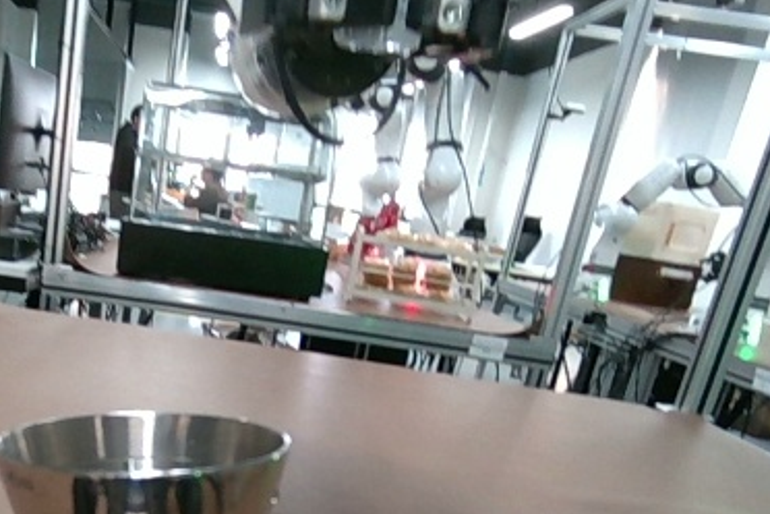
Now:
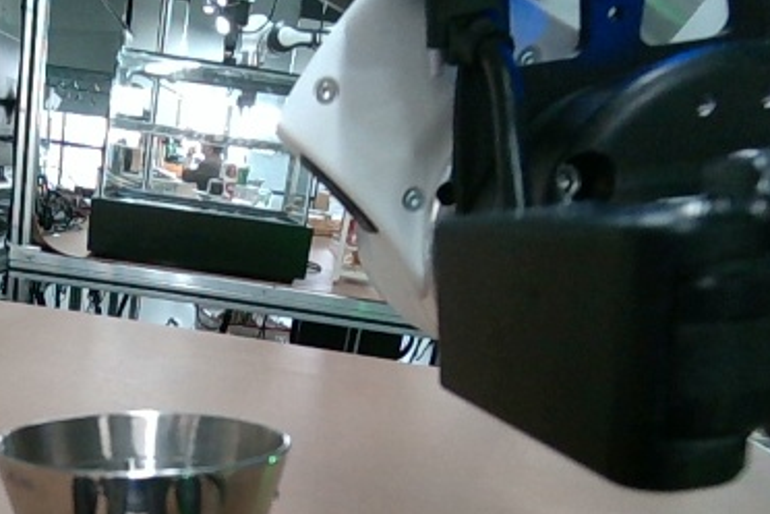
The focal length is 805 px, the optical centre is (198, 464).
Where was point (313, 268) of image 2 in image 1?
[327, 288]
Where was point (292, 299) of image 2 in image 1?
[308, 316]
